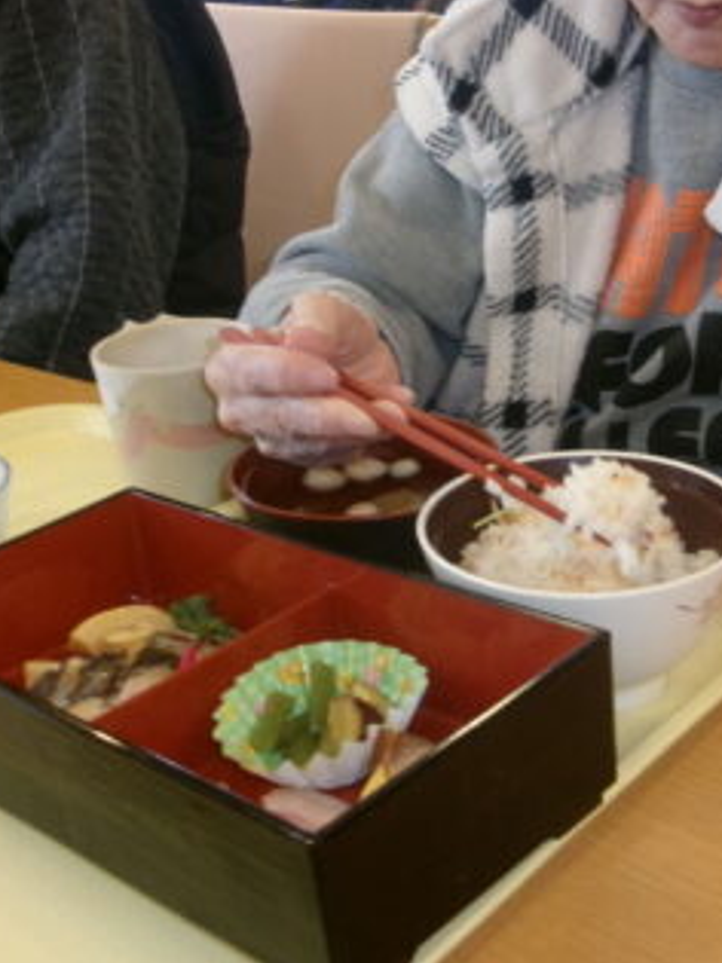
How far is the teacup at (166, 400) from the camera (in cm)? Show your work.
Edge pixels: (171, 315), (171, 499)
Actual size ≈ 9.5 cm
Size in pixels = 499 − 315 = 184 px
Focal length ≈ 1480 px
Depth = focal length × actual size / size in pixels = 1480 × 9.5 / 184 = 76.4 cm
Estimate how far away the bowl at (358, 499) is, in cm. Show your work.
Edge pixels: (235, 459), (417, 516)
Actual size ≈ 8.2 cm
Size in pixels = √((417 − 235)² + (516 − 459)²) = 191 px
Depth = focal length × actual size / size in pixels = 1480 × 8.2 / 191 = 63.5 cm
